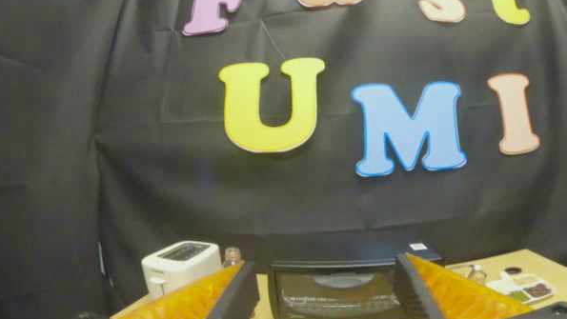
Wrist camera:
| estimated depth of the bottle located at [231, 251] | 0.639 m |
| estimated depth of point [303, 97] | 0.965 m |
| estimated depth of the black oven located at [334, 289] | 0.561 m |
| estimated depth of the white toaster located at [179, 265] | 0.651 m |
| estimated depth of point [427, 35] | 0.910 m |
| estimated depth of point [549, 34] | 0.797 m |
